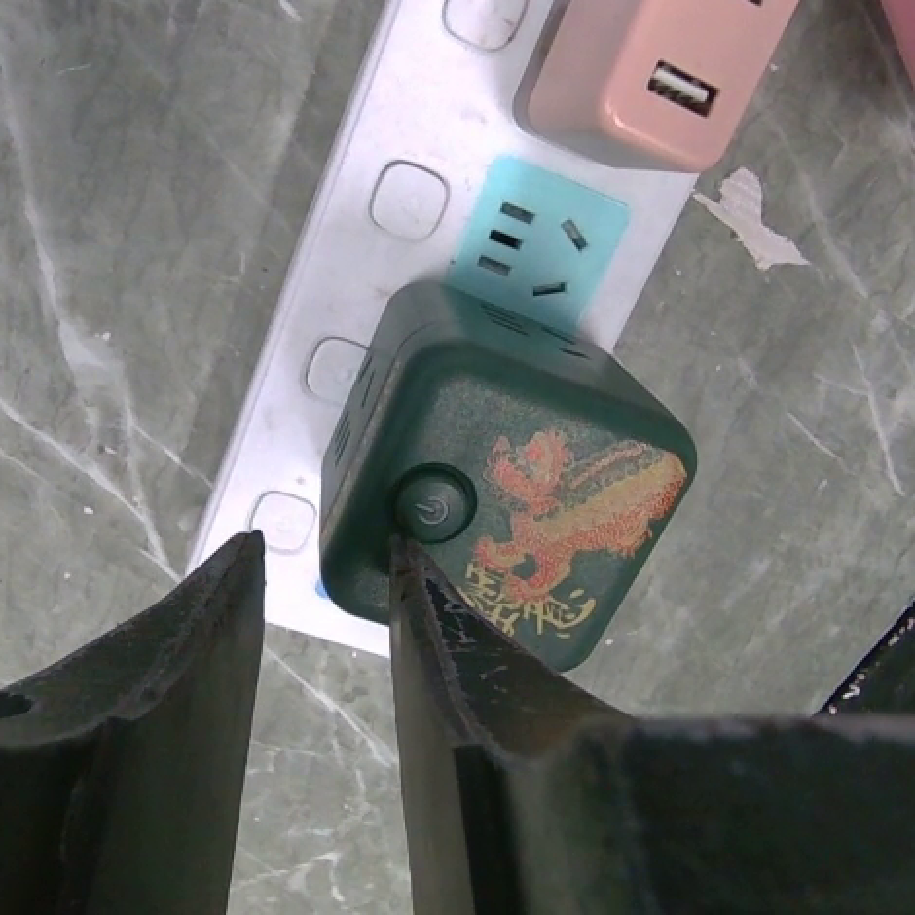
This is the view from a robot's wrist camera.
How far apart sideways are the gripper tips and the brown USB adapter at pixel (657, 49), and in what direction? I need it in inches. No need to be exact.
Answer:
2 inches right.
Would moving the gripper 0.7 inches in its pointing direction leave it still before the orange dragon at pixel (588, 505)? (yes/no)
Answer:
No.
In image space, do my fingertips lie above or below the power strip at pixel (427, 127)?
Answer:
Below.
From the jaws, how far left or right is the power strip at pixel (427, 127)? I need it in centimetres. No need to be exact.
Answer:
2 centimetres right.
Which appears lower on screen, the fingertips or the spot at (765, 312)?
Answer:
The fingertips.
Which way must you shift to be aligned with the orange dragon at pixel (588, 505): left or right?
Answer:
Right.
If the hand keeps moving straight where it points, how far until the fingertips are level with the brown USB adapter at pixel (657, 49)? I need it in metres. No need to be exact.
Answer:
0.05 metres.
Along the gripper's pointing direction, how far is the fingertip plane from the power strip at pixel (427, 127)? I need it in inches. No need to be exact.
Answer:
3 inches.
